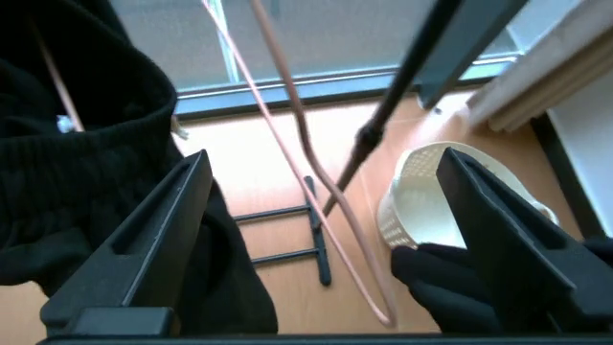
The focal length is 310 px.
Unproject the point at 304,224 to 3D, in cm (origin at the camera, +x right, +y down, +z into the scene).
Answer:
(-0.1, 19.0, 116.9)

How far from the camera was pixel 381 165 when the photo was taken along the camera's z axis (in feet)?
4.16

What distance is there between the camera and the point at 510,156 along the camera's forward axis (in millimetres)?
1299

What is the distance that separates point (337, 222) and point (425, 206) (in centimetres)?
34.0

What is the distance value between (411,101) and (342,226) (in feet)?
2.17

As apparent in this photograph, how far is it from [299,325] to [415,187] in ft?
2.14

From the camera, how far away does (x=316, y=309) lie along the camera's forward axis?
106.3 centimetres

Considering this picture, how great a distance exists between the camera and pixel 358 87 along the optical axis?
1357mm

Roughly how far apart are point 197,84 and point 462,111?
1164 mm

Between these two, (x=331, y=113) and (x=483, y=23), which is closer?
(x=483, y=23)

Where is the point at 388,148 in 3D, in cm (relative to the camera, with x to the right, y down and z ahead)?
(35.2, -11.0, 129.8)

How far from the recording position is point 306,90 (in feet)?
4.41

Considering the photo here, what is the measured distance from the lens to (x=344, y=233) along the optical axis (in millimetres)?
1165

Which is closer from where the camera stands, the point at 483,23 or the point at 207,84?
the point at 483,23

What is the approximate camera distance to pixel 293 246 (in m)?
1.14

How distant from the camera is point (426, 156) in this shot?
1007 mm

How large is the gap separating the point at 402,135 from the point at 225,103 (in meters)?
0.76

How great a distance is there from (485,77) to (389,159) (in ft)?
1.98

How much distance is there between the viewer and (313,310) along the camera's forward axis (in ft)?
3.48

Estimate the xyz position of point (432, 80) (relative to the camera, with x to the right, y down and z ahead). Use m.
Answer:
(0.539, -0.397, 1.297)
